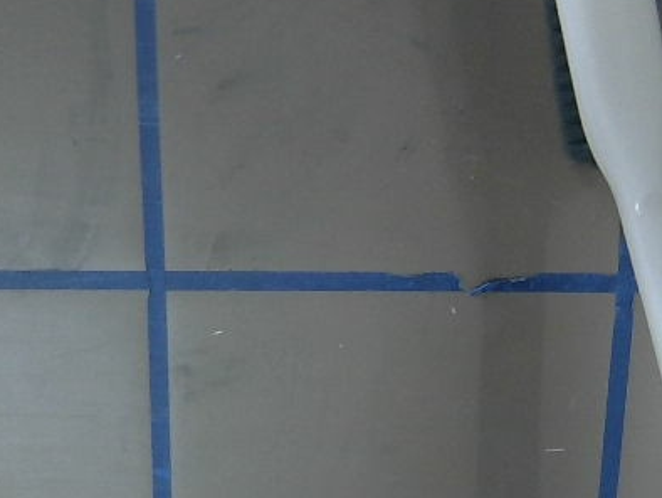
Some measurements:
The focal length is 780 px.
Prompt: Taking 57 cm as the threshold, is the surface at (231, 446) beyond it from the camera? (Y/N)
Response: N

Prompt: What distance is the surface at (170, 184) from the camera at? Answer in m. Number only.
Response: 0.388

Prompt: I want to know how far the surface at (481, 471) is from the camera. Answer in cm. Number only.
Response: 40.8

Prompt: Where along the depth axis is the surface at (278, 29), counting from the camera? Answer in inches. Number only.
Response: 14.8

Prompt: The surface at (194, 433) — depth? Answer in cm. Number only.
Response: 40.7

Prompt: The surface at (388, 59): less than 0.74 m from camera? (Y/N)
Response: Y

